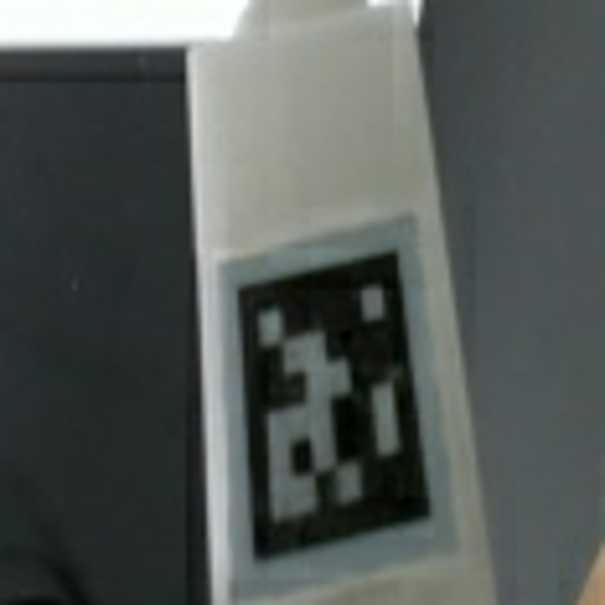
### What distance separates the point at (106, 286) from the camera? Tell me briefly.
In this image, the depth of the point at (106, 286) is roughly 11.0 in.

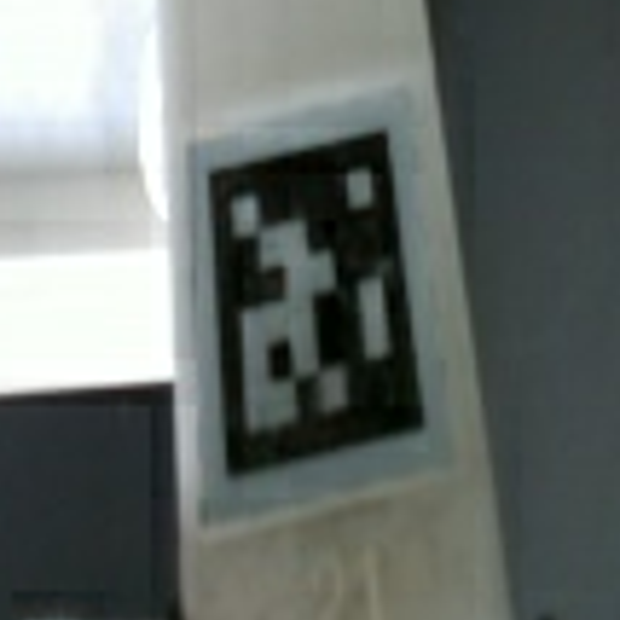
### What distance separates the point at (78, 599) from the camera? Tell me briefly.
In this image, the depth of the point at (78, 599) is roughly 13.6 in.

